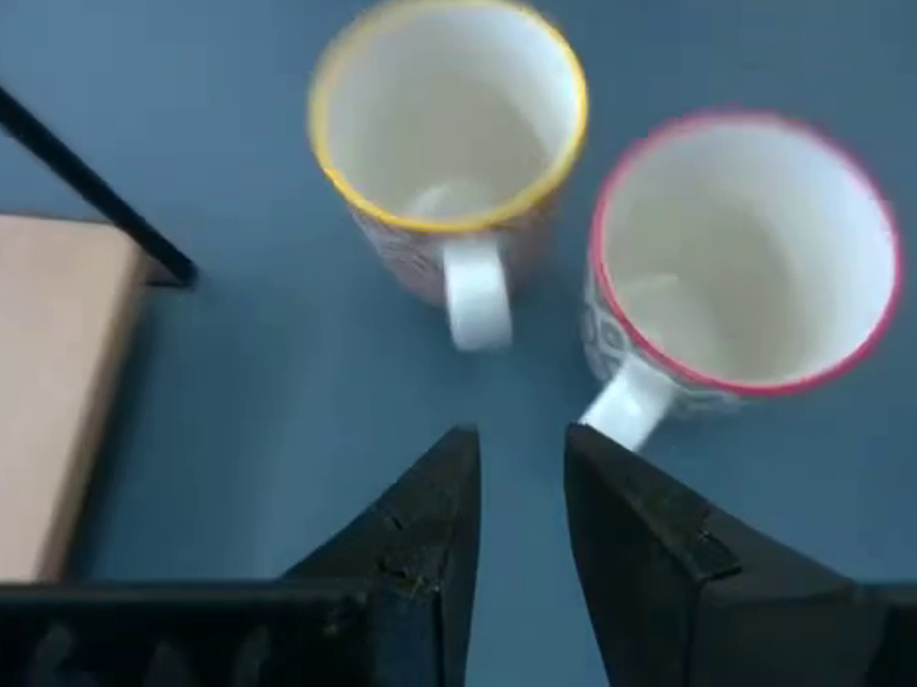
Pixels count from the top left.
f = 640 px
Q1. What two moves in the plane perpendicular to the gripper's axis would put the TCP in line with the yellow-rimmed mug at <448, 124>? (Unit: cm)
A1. left: 1.6 cm, up: 5.0 cm

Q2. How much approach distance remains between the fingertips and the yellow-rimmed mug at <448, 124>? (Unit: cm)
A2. roughly 14.3 cm

